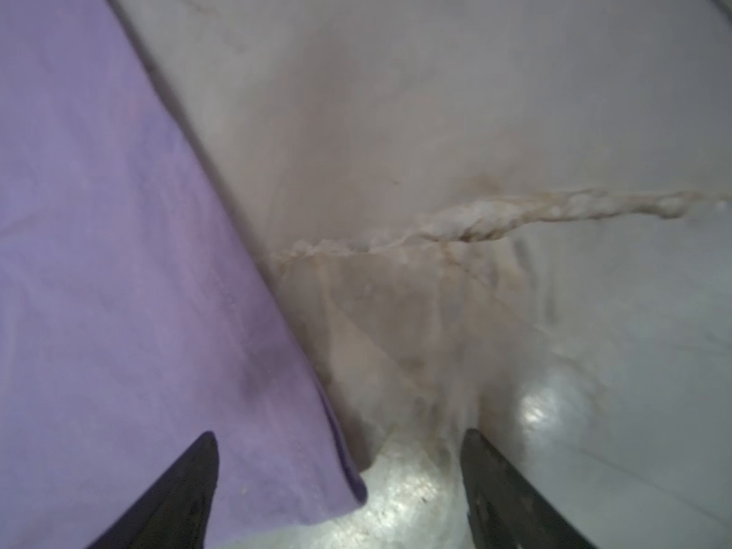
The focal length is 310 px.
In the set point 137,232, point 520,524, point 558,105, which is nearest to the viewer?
point 520,524

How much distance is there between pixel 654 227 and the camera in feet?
0.289

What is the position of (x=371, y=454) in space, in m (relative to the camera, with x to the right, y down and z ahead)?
(0.001, 0.057, 0.104)

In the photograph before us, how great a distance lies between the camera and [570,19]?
8.8 centimetres

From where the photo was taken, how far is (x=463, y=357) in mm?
98

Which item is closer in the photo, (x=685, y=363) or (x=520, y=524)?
(x=520, y=524)

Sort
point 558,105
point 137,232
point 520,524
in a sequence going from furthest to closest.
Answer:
point 137,232, point 558,105, point 520,524

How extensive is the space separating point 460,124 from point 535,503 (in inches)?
3.58

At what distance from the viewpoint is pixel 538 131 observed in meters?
0.090

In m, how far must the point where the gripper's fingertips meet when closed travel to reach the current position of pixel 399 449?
0.022

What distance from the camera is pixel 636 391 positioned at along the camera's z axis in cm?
9.2

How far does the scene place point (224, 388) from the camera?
0.111m

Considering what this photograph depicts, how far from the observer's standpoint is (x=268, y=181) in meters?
0.103

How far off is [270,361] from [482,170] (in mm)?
90

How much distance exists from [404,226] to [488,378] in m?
0.050

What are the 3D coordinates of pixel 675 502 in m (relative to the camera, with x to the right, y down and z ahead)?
(0.084, 0.058, 0.092)

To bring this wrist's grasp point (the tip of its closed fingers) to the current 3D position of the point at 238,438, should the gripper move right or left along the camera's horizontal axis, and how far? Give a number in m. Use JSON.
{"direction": "left", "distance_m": 0.038}

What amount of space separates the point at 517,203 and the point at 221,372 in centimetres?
11.2

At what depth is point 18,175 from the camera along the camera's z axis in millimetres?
118

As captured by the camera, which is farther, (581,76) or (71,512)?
(71,512)

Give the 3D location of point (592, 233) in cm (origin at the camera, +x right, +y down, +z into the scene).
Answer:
(6.2, -1.1, 9.0)

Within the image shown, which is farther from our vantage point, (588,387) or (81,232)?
(81,232)

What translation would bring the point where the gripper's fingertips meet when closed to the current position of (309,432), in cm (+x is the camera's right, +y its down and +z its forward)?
(-1.1, 0.2, 1.2)

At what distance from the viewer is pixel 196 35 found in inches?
4.07

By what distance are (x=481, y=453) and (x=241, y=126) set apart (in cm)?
12.0

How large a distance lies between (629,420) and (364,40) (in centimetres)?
12.9

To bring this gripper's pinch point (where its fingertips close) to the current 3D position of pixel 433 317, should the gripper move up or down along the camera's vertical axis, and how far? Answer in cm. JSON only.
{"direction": "up", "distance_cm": 3.7}
